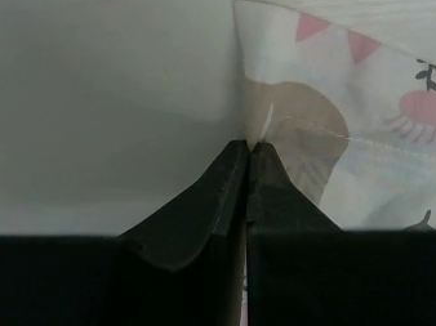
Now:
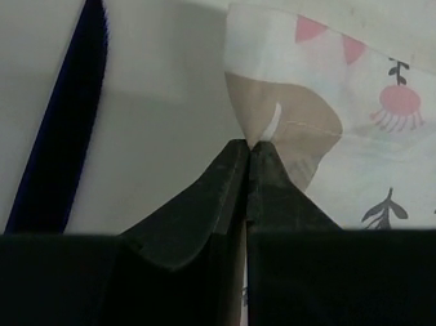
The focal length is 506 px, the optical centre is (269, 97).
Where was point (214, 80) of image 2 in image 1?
[13, 137]
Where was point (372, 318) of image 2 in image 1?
on the gripper
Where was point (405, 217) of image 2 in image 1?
hidden
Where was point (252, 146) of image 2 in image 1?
on the gripper
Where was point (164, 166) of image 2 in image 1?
out of view
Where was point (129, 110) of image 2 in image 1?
out of view
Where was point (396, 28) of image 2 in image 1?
out of view
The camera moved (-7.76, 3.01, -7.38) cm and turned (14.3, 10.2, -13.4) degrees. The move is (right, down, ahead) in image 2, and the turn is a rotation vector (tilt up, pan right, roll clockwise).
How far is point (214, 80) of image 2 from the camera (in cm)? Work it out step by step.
Same point in image 1: (13, 137)
Lens distortion: small
Without the rotation = (13, 137) rotated by (-14.3, -10.2, 13.4) degrees = (-145, 198)
Parallax in x = -145 − 214 = -359 px
Pixels from centre = -145 − 269 = -414 px
Depth = (focal length × move right − pixels from centre × move ahead) ÷ parallax = (506 × (-7.76) − (-414) × (-7.38)) ÷ (-359) = (-3926.56 − 3055.32) ÷ (-359) = -6981.88 ÷ (-359) = 19.4 cm
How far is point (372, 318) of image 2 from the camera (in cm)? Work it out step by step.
Same point in image 1: it moves with the camera, so can't triangulate
Estimated depth ≈ 3.0 cm
